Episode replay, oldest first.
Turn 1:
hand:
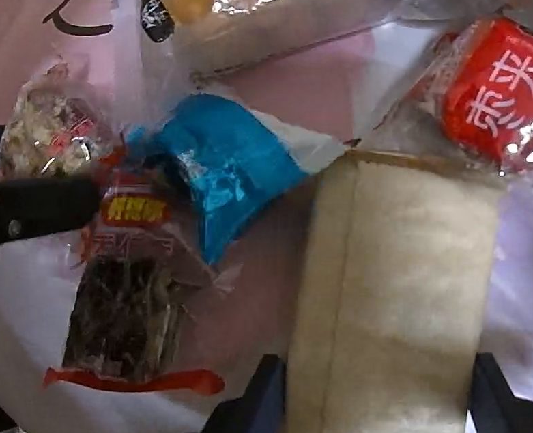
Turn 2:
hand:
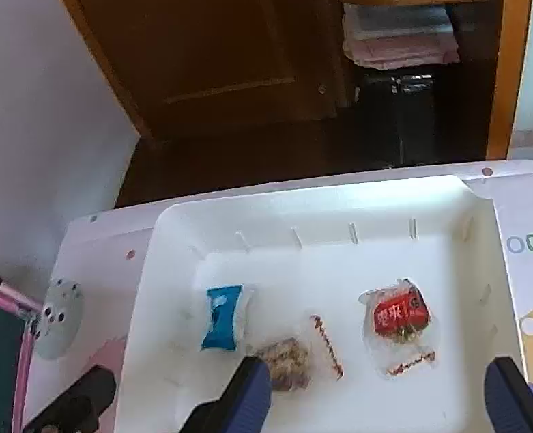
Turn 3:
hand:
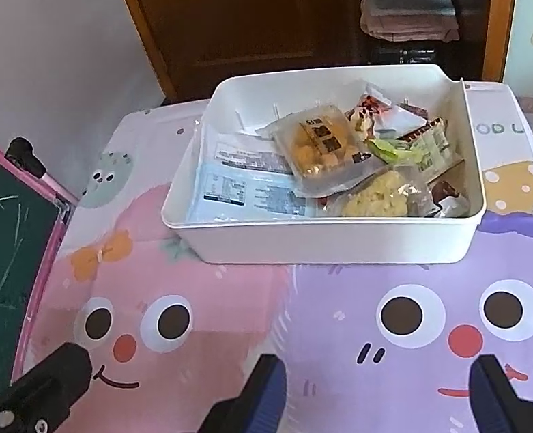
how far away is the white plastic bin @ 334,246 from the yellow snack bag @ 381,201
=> 6.6 centimetres
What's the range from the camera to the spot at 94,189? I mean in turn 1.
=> 13.2 centimetres
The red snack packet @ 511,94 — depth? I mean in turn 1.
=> 8.6 centimetres
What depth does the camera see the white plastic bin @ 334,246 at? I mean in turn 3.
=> 39.4 centimetres
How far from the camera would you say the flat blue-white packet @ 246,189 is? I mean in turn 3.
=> 44.3 centimetres
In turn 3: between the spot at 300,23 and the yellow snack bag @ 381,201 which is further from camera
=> the spot at 300,23
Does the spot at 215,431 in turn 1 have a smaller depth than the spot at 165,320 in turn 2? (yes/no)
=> yes
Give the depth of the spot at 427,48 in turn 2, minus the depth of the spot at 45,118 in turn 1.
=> 78.4 centimetres
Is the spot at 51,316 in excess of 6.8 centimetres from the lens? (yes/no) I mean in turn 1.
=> yes
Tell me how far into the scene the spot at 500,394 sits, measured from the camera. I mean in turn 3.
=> 8.1 centimetres
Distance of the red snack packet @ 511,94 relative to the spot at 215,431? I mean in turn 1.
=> 10.5 centimetres
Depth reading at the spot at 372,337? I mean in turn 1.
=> 10.7 centimetres
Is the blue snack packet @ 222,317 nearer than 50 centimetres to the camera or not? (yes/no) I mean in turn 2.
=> yes
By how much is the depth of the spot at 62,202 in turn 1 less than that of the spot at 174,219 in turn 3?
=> 31.3 centimetres
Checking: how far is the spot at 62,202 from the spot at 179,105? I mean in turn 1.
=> 4.7 centimetres
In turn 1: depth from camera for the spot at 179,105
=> 12.5 centimetres
